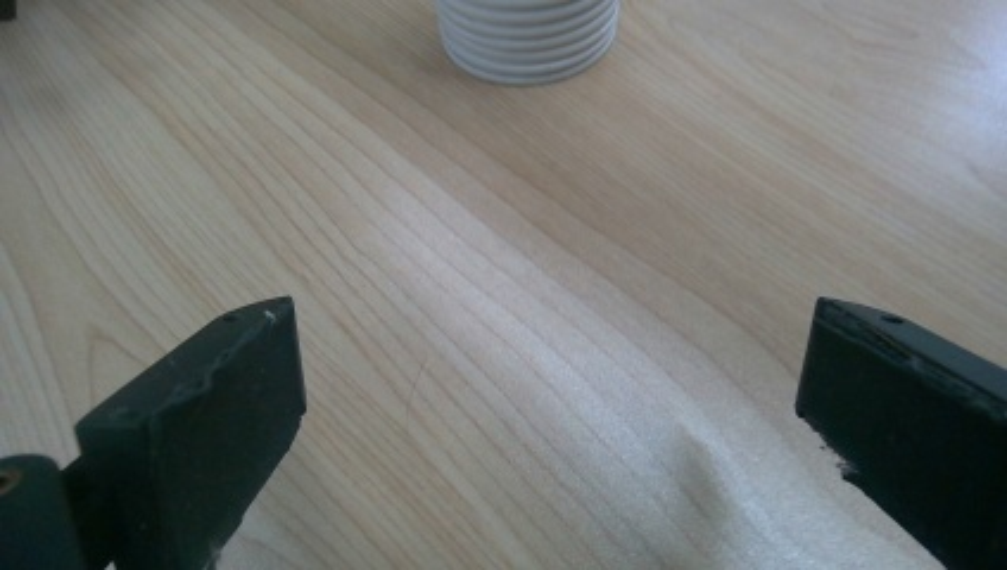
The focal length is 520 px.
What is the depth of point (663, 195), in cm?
16.6
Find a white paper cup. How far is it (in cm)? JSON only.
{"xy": [523, 41], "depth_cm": 17.9}
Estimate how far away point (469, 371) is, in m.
0.14
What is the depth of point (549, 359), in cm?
14.1
